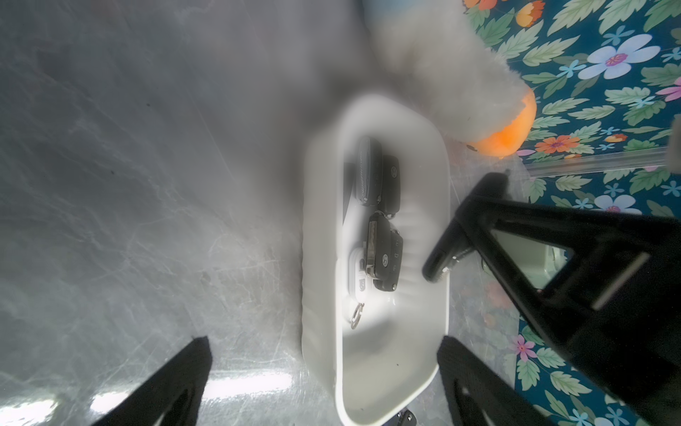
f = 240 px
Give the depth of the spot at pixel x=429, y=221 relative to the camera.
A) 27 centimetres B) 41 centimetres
A)
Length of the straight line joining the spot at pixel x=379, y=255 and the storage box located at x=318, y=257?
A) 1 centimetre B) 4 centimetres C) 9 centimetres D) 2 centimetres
C)
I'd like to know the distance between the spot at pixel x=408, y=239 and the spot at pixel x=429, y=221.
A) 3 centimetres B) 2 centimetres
A)
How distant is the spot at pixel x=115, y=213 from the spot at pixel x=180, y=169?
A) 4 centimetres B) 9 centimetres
A)
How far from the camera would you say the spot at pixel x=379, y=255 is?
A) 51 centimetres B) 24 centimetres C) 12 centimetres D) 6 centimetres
B)
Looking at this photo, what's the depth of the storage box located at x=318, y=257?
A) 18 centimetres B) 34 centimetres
A)
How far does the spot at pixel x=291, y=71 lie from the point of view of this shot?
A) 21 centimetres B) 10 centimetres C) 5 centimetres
A)
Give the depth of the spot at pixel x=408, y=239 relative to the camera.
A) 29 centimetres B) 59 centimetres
A)
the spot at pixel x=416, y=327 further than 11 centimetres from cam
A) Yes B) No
A)
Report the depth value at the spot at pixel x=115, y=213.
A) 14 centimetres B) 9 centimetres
A)
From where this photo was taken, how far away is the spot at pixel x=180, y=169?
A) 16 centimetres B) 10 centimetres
A)
